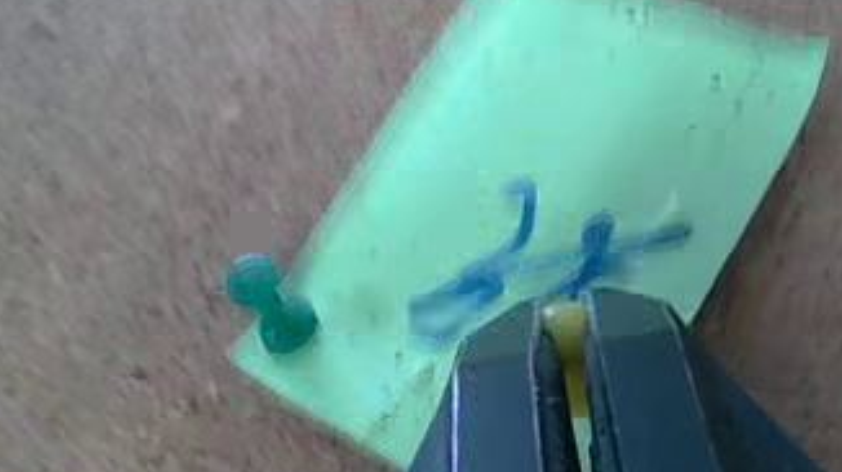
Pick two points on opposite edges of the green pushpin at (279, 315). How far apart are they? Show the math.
Real span ≈ 1.4 cm
Endpoints: (239, 259), (303, 347)
Apparent span = sqrt((303 - 239)^2 + (347 - 259)^2) = 109 px
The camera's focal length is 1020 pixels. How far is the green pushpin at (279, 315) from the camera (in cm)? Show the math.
Distance = focal length * real span / apparent span = 1020 * 1.4 / 109 = 13.1 cm
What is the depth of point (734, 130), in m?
0.133
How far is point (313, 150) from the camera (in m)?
0.146
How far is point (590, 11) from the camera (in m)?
0.147
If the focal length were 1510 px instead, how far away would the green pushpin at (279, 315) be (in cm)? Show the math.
Distance = focal length * real span / apparent span = 1510 * 1.4 / 109 = 19.4 cm
